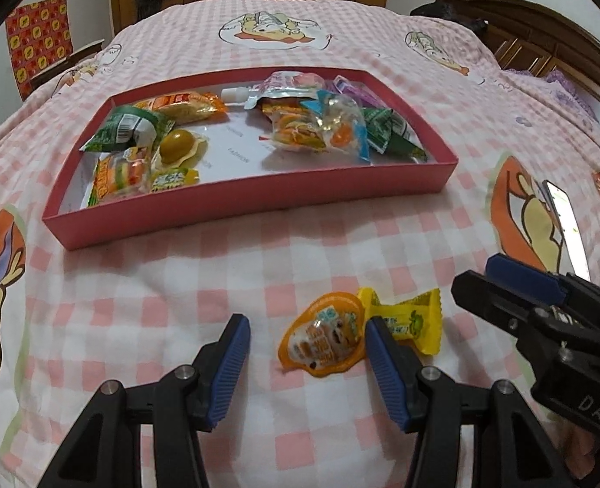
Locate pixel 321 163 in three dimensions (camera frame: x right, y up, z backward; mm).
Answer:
(15, 57, -180)

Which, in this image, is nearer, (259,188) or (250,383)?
(250,383)

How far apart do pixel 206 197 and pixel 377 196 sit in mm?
104

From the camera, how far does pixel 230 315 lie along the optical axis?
0.392 ft

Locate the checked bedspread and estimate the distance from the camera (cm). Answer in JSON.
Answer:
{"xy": [186, 285], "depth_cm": 12.5}

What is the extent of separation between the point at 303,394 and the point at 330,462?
3.5cm

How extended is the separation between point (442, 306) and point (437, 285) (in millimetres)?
14

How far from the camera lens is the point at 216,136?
7.46 inches

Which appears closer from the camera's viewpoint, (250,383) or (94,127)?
(250,383)

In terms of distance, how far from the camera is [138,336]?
109mm

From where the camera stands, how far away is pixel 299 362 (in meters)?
0.106

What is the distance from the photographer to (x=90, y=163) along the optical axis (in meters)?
0.159

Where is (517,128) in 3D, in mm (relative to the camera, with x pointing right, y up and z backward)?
(391, 215, -326)

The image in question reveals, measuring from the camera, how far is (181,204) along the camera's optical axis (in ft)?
0.413

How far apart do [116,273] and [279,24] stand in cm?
72.2

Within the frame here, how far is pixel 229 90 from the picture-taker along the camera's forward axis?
8.11 inches

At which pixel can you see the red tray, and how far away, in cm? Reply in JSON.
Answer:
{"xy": [247, 199], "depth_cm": 13.7}

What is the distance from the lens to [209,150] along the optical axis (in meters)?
0.179

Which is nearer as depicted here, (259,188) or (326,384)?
(326,384)
